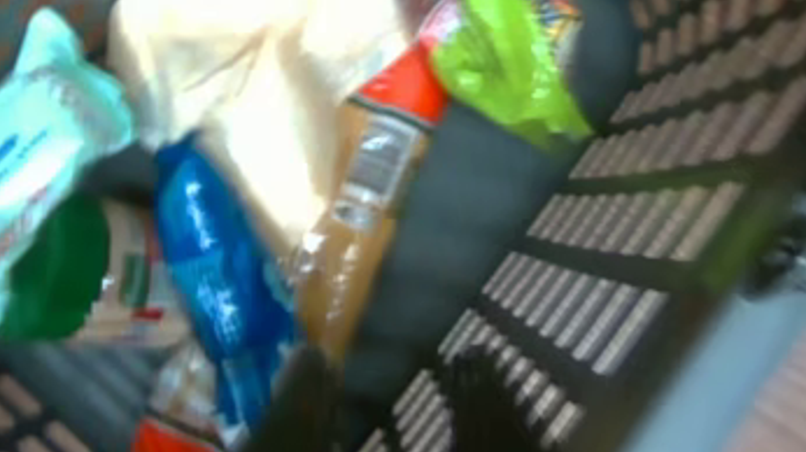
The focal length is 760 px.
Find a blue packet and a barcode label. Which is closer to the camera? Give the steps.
Blue packet: pixel (238, 306), depth ≈ 32.7 cm
Barcode label: pixel (385, 152), depth ≈ 38.5 cm
Comparison: 32.7 < 38.5
Answer: blue packet
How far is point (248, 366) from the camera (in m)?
0.328
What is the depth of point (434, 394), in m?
0.335
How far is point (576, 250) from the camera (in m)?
0.294
